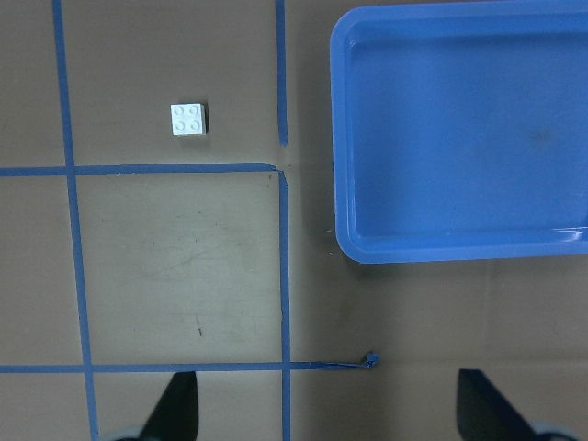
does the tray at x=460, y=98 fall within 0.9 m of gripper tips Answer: yes
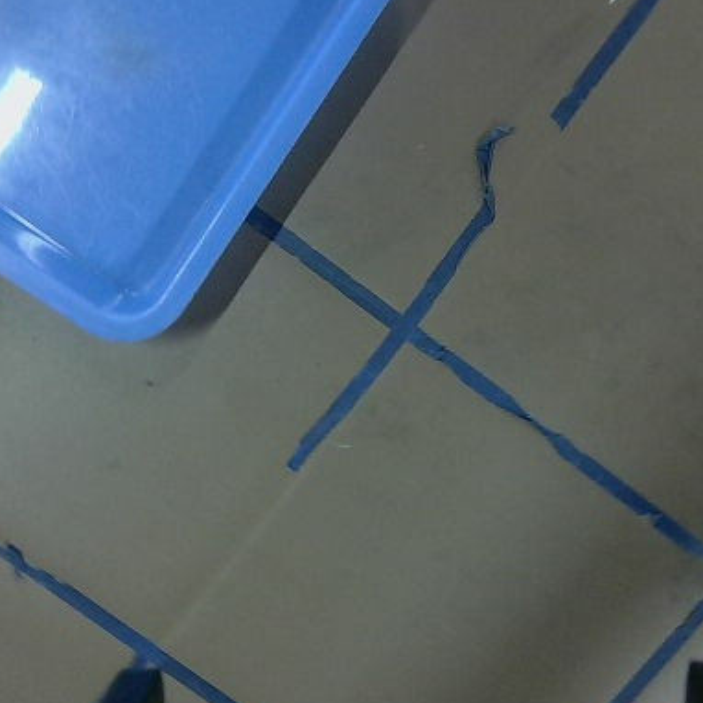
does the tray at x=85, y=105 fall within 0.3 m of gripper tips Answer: no
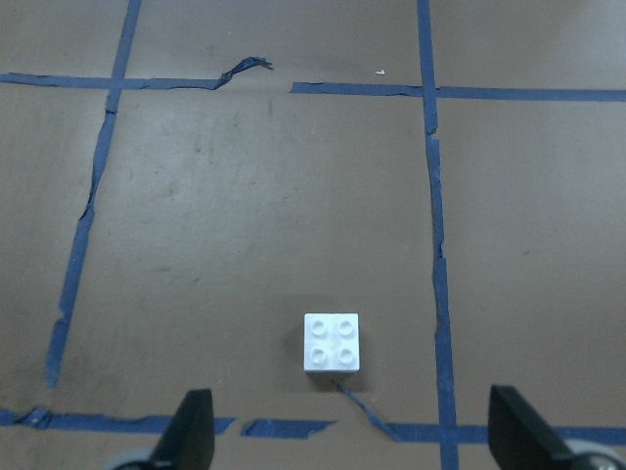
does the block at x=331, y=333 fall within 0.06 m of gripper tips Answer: no
